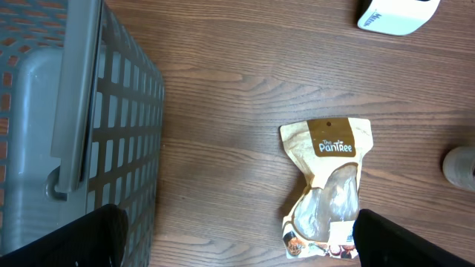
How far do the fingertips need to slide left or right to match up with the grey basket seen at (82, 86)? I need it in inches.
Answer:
Left 4 inches
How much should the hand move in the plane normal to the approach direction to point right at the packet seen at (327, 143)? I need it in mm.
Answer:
Right 138 millimeters; down 105 millimeters
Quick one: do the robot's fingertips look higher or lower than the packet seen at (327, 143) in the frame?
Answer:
Lower
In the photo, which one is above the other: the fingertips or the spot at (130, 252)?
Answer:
The fingertips
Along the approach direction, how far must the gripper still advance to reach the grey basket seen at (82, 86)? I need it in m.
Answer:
Approx. 0.07 meters
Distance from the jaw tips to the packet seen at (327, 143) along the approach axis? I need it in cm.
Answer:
Approx. 26 centimeters
